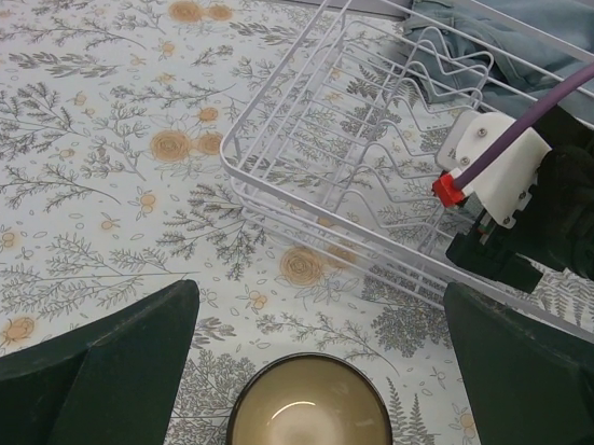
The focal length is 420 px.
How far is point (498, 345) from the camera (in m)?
0.107
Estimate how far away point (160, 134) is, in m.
0.430
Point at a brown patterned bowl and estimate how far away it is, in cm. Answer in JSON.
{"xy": [309, 422], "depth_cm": 33.8}
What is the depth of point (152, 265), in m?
0.370
